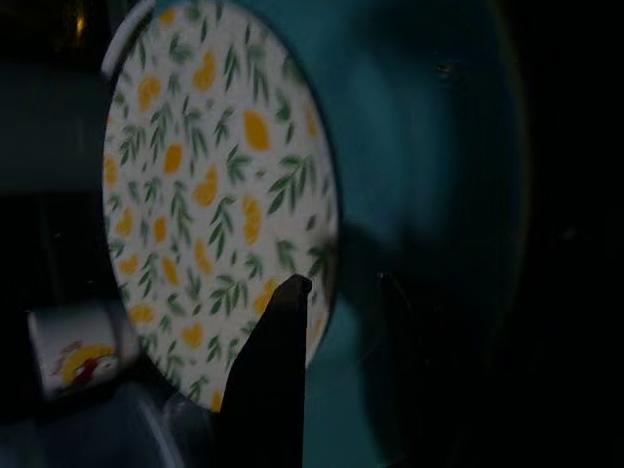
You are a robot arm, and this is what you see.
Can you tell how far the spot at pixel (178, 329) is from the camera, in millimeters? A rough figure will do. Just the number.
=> 236
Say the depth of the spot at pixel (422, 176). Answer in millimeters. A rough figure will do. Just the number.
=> 116
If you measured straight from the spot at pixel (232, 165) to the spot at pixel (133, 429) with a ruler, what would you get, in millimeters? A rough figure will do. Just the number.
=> 288
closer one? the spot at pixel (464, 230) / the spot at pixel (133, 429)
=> spot at pixel (464, 230)
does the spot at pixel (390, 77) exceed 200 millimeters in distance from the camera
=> no
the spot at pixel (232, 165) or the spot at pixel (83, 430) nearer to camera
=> spot at pixel (232, 165)
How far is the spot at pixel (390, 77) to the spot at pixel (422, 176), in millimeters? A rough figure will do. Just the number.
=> 31
